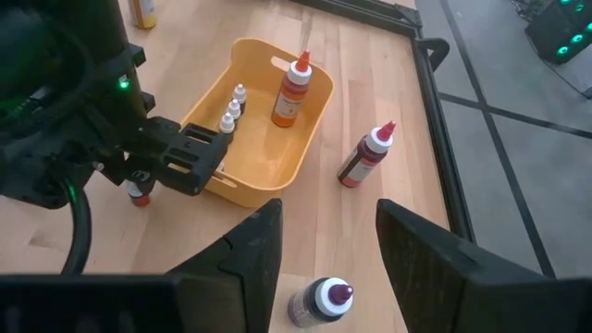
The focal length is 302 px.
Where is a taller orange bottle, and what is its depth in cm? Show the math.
Pixel: (292, 90)
Opposite edges: (282, 84), (306, 93)
Size in the image = sqrt((306 - 282)**2 + (93 - 84)**2) = 26 px
Actual size ~ 3.2 cm
Distance = focal length * actual size / size in the image = 302 * 3.2 / 26 = 37.2 cm
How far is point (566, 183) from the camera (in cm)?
185.6
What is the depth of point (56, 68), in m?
0.145
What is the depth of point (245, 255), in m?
0.067
